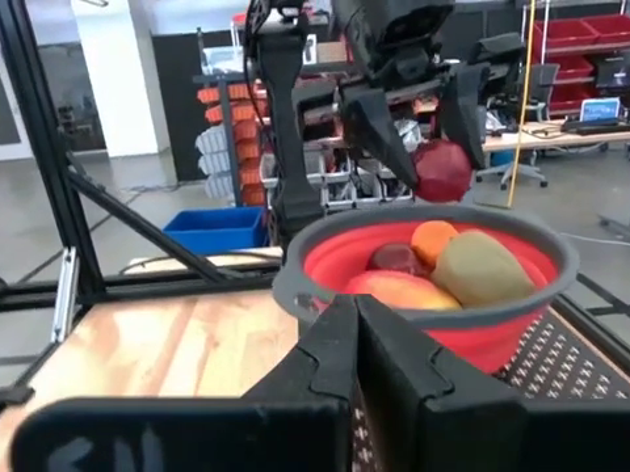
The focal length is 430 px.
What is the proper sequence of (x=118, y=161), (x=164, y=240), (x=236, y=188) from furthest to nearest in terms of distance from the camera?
(x=118, y=161), (x=236, y=188), (x=164, y=240)

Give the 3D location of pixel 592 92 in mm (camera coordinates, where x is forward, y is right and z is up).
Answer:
(4320, 2840, 1471)

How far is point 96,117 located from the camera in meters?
5.26

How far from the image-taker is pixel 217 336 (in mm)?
608

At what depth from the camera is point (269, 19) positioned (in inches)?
23.77

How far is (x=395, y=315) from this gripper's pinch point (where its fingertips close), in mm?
21

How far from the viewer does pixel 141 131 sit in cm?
524.0

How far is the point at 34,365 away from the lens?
576mm

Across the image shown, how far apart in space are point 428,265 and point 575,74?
5093mm

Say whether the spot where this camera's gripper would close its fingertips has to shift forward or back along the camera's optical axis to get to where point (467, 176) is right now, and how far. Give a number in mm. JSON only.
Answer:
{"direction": "forward", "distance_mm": 198}

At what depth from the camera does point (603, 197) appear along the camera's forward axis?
364.6 centimetres

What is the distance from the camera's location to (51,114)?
0.62 m

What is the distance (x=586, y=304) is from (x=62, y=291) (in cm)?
235.3

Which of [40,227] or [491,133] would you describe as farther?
[40,227]

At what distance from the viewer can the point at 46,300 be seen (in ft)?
2.39

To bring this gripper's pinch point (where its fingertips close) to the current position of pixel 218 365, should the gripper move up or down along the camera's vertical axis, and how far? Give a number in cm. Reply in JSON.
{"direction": "down", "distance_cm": 14.9}

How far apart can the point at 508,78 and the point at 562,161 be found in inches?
208.07

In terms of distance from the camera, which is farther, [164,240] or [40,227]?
[40,227]

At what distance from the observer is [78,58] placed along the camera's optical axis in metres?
5.02

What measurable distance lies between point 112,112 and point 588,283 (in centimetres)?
521.5

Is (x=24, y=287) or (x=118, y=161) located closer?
(x=24, y=287)

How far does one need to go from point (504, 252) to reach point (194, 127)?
4.53m

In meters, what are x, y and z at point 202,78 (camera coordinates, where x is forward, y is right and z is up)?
(2.563, -0.685, 0.964)

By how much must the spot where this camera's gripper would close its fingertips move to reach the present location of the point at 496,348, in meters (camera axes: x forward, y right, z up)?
(0.148, 0.101, -0.049)

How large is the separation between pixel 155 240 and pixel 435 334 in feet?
1.85

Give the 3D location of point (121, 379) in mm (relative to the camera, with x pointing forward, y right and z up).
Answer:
(534, -248, -184)

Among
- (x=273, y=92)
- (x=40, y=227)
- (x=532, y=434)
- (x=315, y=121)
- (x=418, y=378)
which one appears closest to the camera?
(x=532, y=434)
